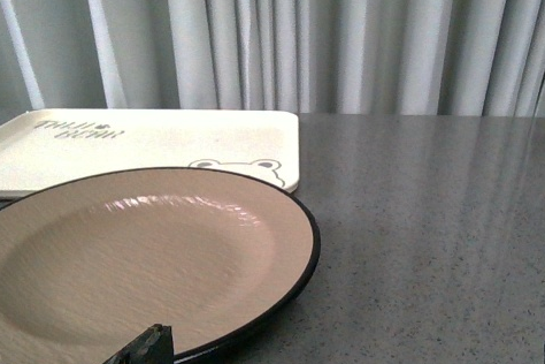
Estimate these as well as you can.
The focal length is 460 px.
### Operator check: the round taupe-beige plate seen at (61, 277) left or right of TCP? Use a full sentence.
Compared with the jaws, the round taupe-beige plate seen at (61, 277) is off to the left.

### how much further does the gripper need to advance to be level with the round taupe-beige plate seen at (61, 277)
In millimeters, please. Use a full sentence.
The remaining forward travel before the fingers are even with the round taupe-beige plate seen at (61, 277) is 166mm.

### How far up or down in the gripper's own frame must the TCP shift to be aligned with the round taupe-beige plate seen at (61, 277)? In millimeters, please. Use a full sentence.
In the gripper frame, the vertical correction needed to align with the round taupe-beige plate seen at (61, 277) is 101mm down.

